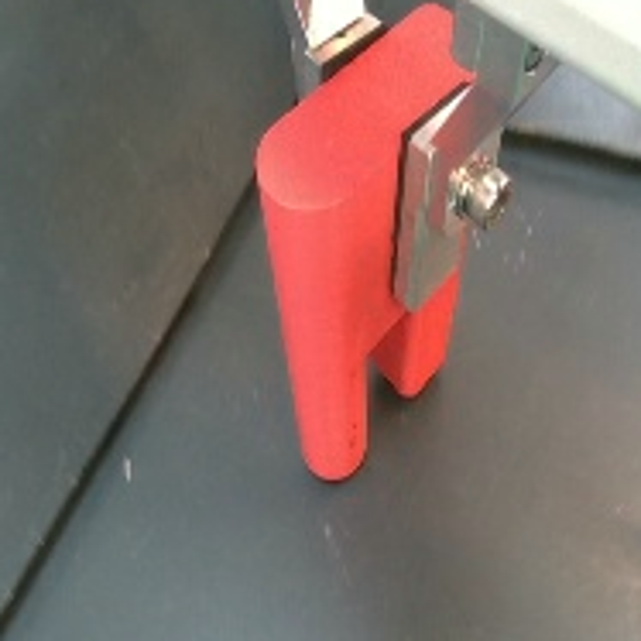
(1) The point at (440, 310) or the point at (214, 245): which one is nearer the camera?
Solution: the point at (440, 310)
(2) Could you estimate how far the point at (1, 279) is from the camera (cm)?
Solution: 19.2 centimetres
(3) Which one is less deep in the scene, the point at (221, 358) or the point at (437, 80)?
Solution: the point at (437, 80)
